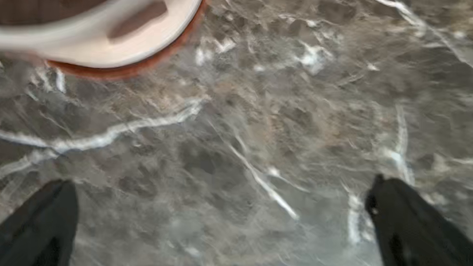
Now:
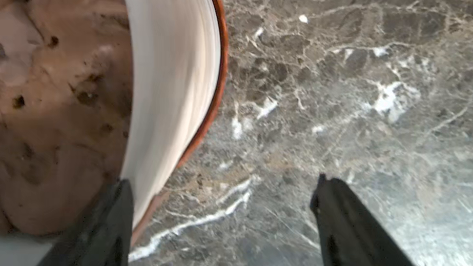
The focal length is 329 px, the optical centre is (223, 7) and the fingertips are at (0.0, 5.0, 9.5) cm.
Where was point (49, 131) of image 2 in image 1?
out of view
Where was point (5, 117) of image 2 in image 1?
out of view
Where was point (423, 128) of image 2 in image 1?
[332, 82]
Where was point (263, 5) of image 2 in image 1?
out of view
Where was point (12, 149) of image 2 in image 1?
out of view
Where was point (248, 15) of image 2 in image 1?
out of view
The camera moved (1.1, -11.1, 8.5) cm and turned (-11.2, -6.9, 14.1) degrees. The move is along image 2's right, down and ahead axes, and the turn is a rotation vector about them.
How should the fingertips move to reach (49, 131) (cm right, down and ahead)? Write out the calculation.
In image 1: out of view, so can't triangulate
Depth by eye ≈ 17.1 cm
Right of the camera ≈ -9.0 cm
Down from the camera ≈ 6.1 cm
From the fingertips = (right, down, depth) - fingertips = (-9.0, 6.1, 17.1) - (0.0, 5.0, 9.5) = (-9.0, 1.1, 7.6) cm
Would closing now pinch that exact spot? no
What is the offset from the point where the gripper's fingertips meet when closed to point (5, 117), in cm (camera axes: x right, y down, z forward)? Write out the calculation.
In image 1: out of view, so can't triangulate
Depth by eye ≈ 17.6 cm
Right of the camera ≈ -11.7 cm
Down from the camera ≈ 5.6 cm
From the fingertips = (right, down, depth) - fingertips = (-11.7, 5.6, 17.6) - (0.0, 5.0, 9.5) = (-11.7, 0.6, 8.1) cm
Would closing now pinch that exact spot? no
